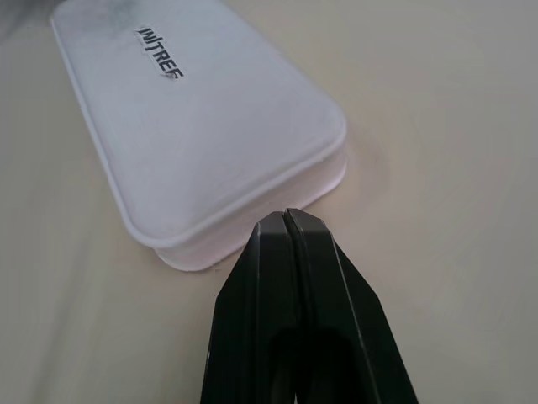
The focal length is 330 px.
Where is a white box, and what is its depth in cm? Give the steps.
Location: (213, 135)
Edge pixels: (97, 148), (299, 72)
Apparent size = √((299 − 97)² + (148 − 72)²) = 216 px
Actual size ≈ 8.4 cm
Distance from the camera = focal length × actual size / apparent size = 330 × 8.4 / 216 = 12.8 cm
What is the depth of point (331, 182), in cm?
12.3
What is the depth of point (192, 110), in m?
0.13
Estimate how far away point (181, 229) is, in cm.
10.1
